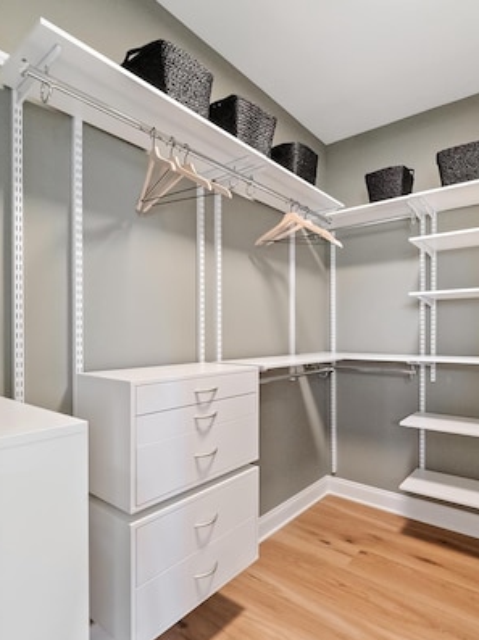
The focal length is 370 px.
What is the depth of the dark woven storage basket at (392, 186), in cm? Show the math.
Edge pixels: (365, 187), (414, 177)
Actual size ≈ 30.4 cm
Size in the image = √((414 − 365)² + (187 − 177)²) = 50 px
Depth = focal length × actual size / size in the image = 370 × 30.4 / 50 = 225.0 cm
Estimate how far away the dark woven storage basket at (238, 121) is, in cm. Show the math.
Edge pixels: (211, 103), (273, 141)
Actual size ≈ 33.0 cm
Size in the image = √((273 − 211)² + (141 − 103)²) = 73 px
Depth = focal length × actual size / size in the image = 370 × 33.0 / 73 = 167.3 cm
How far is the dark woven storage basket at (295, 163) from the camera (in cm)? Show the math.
Edge pixels: (270, 148), (317, 177)
Actual size ≈ 30.1 cm
Size in the image = √((317 − 270)² + (177 − 148)²) = 55 px
Depth = focal length × actual size / size in the image = 370 × 30.1 / 55 = 202.5 cm
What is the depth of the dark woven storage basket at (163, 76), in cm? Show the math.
Edge pixels: (126, 52), (210, 103)
Actual size ≈ 35.6 cm
Size in the image = √((210 − 126)² + (103 − 52)²) = 98 px
Depth = focal length × actual size / size in the image = 370 × 35.6 / 98 = 134.4 cm
